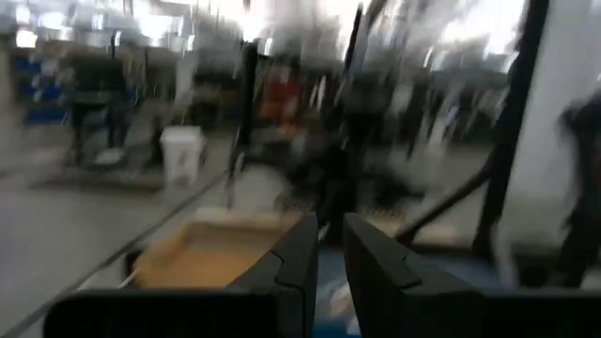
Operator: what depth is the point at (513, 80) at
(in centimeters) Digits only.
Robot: 64
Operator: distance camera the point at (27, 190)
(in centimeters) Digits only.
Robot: 318
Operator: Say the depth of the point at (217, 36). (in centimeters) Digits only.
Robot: 472
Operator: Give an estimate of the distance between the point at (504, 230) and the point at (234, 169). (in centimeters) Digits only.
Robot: 89
